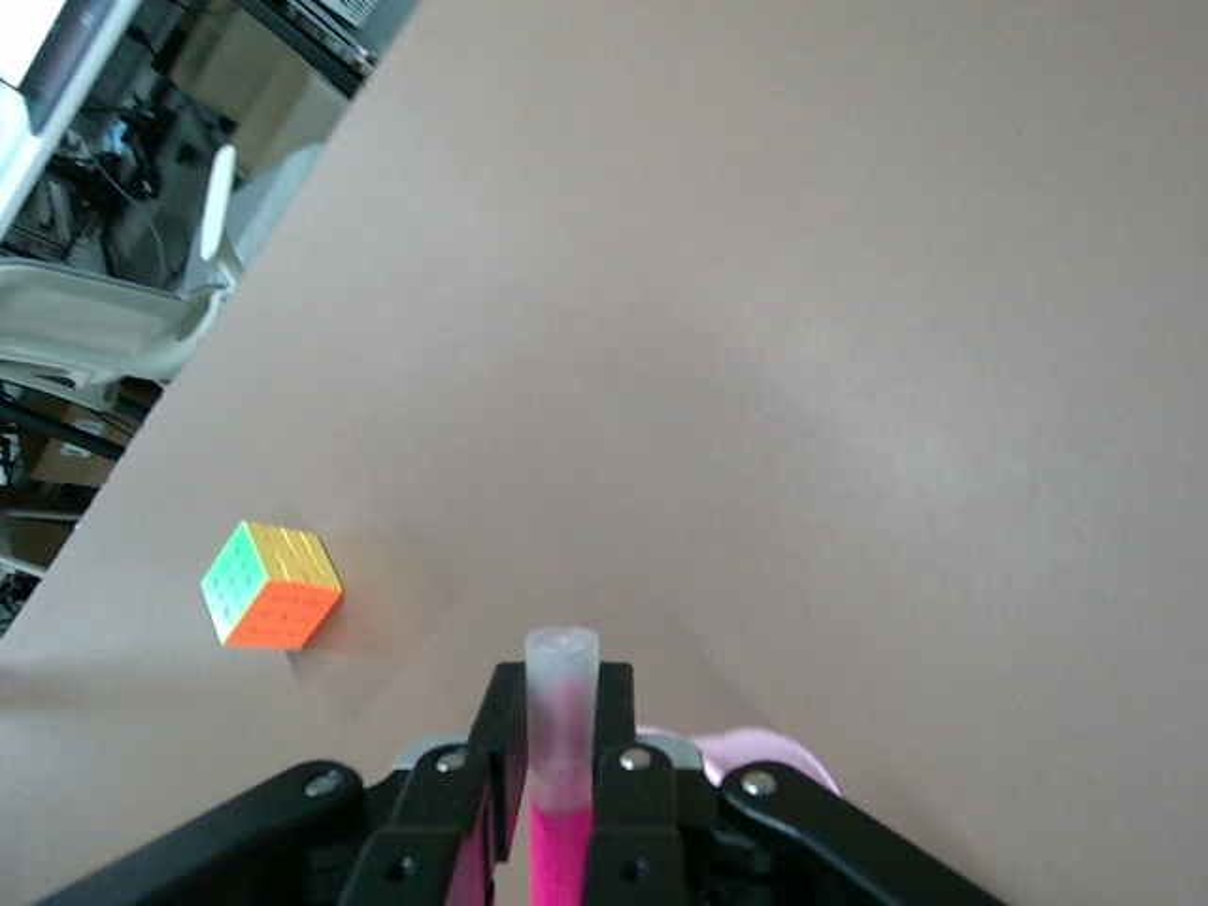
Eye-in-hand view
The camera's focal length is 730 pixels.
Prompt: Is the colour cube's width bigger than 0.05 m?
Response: yes

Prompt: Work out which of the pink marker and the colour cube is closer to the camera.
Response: pink marker

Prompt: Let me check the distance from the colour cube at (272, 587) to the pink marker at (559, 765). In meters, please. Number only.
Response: 0.388

